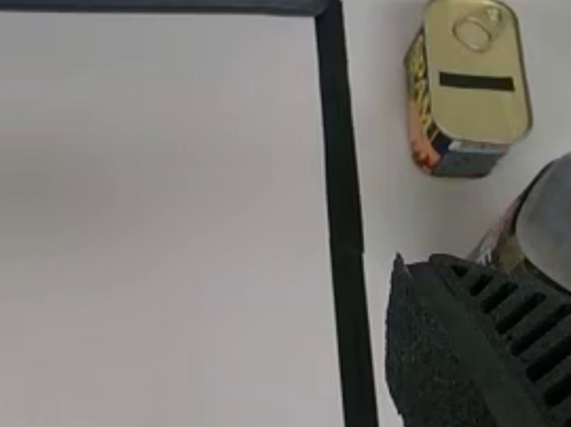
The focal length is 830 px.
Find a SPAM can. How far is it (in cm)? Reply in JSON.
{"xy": [468, 113], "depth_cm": 45.7}
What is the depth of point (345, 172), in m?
0.49
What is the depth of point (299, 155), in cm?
49.7
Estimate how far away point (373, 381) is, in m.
0.44
